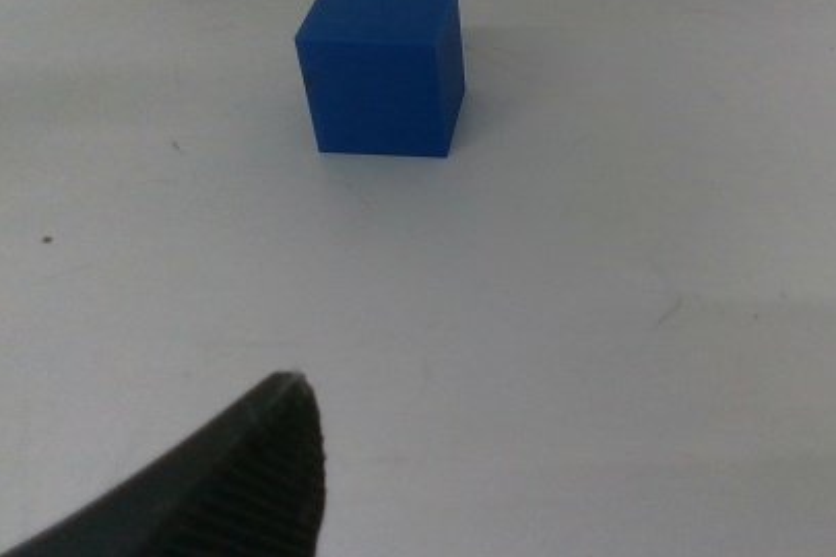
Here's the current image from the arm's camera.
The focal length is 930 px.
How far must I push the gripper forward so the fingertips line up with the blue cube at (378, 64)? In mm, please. Approximately 234 mm
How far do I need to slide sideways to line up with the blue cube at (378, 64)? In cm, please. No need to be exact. 7 cm left
